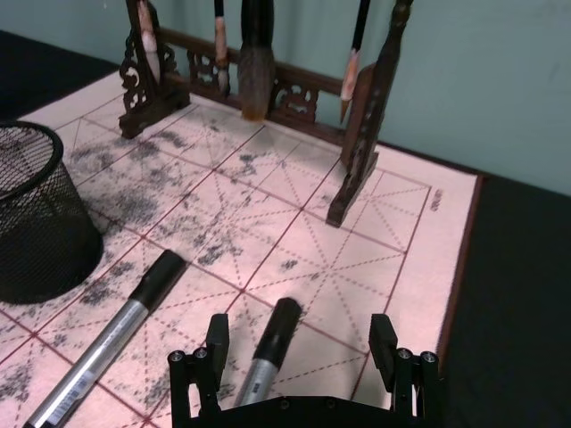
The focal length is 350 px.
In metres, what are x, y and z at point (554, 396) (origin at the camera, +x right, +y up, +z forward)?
(0.170, -0.114, 0.218)

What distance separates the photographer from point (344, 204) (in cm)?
30.5

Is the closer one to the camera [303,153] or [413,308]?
[413,308]

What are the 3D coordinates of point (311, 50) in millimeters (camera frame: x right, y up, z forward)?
(32, 186, 397)

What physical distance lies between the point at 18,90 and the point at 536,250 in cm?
61.2

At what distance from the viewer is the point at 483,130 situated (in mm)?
368

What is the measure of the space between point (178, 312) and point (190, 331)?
0.02 metres

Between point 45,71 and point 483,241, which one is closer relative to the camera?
point 483,241

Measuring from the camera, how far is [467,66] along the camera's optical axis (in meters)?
0.34

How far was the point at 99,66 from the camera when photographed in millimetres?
510

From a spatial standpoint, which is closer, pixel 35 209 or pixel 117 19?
pixel 35 209

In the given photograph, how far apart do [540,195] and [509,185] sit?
0.03m

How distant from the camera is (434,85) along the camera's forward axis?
363mm

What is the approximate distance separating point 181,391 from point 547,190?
1.313 ft

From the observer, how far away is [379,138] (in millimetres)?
427

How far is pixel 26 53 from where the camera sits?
1.728ft

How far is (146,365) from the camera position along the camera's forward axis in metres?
0.22

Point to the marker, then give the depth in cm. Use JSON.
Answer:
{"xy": [269, 342], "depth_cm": 21.9}
